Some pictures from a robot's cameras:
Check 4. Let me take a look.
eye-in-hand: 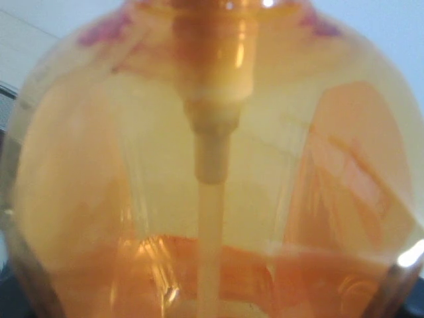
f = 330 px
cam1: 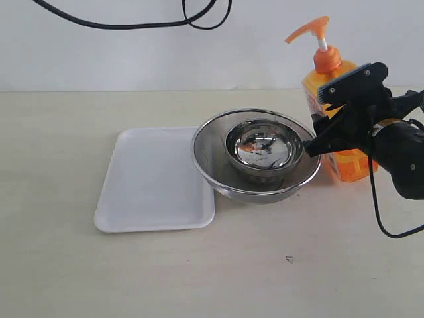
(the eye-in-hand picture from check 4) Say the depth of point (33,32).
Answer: 39.0 cm.
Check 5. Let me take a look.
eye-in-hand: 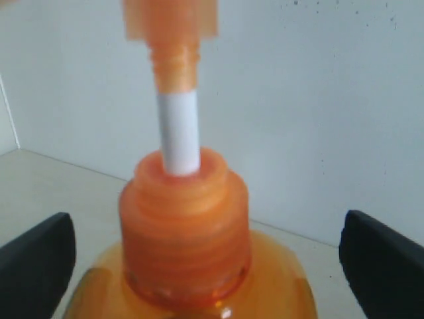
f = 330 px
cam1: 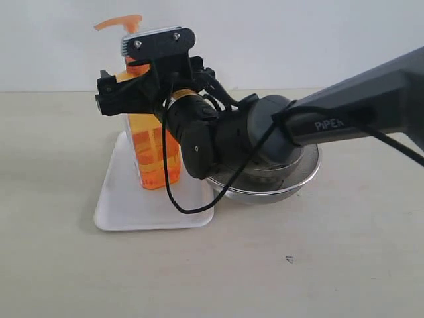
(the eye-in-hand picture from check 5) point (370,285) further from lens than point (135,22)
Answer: No.
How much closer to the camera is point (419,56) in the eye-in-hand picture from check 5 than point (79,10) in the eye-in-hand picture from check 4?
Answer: 8.9 cm.
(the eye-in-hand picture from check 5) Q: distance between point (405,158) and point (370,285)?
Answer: 28.1 cm.
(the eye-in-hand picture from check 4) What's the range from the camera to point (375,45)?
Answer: 33.6 cm.
